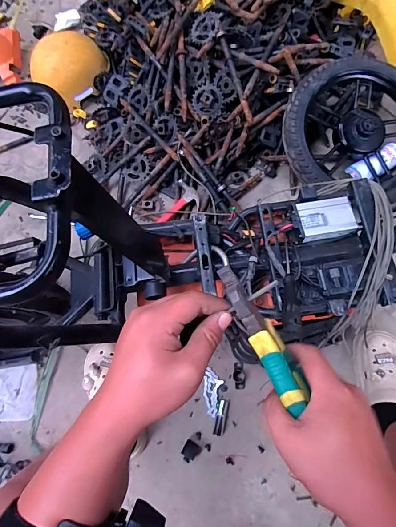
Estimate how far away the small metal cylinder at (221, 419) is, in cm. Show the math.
Endpoints: (224, 399), (217, 436)
Physical size: about 8.8 cm
Size in pixels = sqrt((224 - 217)^2 + (436 - 399)^2) = 38 px
Focal length: about 340 px
Distance = focal length * physical size / size in pixels = 340 * 8.8 / 38 = 78.7 cm
